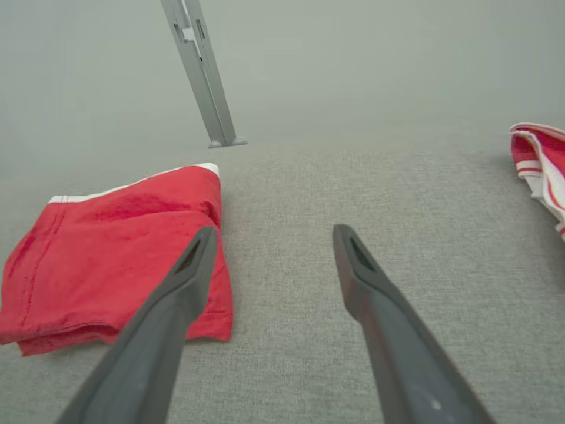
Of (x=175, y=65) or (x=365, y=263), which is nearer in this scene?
(x=365, y=263)

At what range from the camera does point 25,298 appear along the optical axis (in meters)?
0.18

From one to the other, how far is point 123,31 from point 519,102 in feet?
2.79

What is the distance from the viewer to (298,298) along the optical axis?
20.1 centimetres

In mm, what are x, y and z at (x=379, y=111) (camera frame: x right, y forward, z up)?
(214, 655, 223)

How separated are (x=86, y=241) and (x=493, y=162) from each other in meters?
0.36

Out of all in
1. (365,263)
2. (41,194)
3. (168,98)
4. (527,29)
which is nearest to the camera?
(365,263)

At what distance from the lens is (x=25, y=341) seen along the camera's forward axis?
172 mm

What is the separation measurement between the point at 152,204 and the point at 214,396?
148 millimetres

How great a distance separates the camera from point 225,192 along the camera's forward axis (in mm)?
308

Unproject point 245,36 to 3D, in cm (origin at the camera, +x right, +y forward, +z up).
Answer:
(-7.6, 57.7, 35.6)

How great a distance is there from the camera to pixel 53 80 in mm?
665

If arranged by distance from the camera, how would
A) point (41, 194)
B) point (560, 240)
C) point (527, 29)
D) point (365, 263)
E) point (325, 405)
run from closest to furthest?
point (365, 263), point (325, 405), point (560, 240), point (41, 194), point (527, 29)

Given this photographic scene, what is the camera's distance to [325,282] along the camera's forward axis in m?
0.21

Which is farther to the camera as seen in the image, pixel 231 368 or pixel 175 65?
pixel 175 65

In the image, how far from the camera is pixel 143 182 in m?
0.25

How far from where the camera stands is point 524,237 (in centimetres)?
21.4

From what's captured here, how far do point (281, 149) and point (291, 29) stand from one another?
33.1 centimetres

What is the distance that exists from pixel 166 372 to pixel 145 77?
0.74 meters

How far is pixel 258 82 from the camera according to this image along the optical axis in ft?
2.09

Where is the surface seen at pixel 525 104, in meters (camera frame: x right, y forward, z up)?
(0.508, 0.616, 0.224)

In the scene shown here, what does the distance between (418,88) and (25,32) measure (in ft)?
2.90

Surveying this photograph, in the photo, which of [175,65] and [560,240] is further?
[175,65]
